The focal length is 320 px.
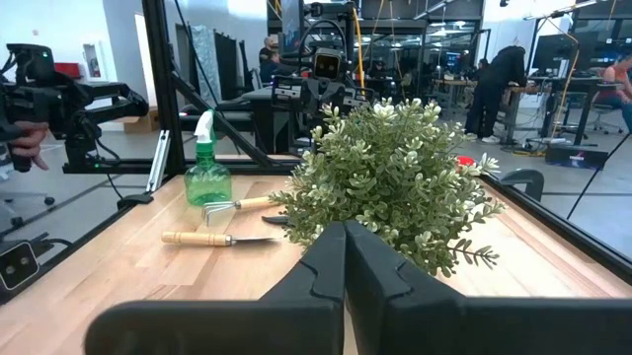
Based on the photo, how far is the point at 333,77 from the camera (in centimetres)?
58.3

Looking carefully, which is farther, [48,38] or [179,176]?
[48,38]

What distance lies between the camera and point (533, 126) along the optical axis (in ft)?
15.111

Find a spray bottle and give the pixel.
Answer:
(206, 170)

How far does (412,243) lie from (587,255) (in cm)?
37.3

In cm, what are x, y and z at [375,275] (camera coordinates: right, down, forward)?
(1.3, 2.1, 6.9)

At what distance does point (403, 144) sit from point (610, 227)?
116.84 inches

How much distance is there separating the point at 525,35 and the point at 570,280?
5717mm

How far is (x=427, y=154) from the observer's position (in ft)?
0.792

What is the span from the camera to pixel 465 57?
16.494 feet

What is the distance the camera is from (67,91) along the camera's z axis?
2.323ft

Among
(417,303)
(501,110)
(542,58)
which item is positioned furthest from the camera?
(501,110)

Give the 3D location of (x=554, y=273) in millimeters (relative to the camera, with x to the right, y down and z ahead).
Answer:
(307, 120, 403)

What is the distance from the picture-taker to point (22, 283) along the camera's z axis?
37.0 centimetres

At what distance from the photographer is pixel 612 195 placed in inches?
112.32

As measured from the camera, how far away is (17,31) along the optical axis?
4.709 m

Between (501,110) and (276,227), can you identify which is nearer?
(276,227)

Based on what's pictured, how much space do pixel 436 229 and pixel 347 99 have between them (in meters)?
0.374
